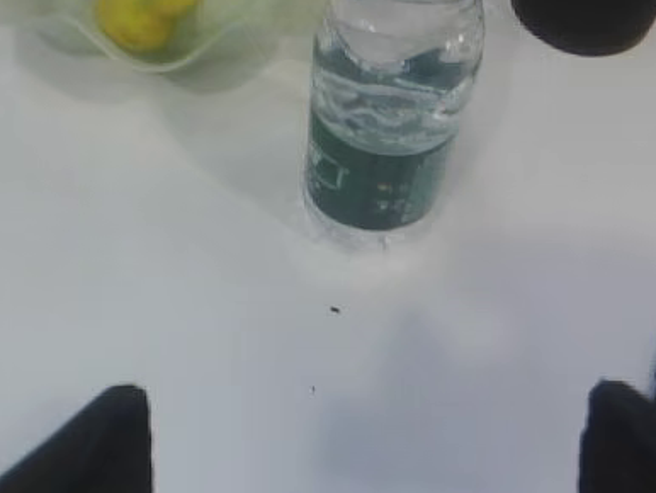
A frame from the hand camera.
Query: How far does the spot at (36, 50) lie from the point of view of this shot?
Result: 41.4 cm
Query: depth of the spot at (575, 12)
Result: 42.0 cm
Query: Of the spot at (405, 322) and the spot at (502, 50), which sits deeper in the scene?
Result: the spot at (502, 50)
Query: Find which of the spot at (476, 17) and the spot at (28, 226) lies farther from the camera.
Result: the spot at (28, 226)
Query: What's the range from the camera to the spot at (452, 240)?
Result: 37.9 cm
Query: Taking depth into account, what's the distance between the spot at (575, 12) and the spot at (28, 226)?
Result: 28.3 cm
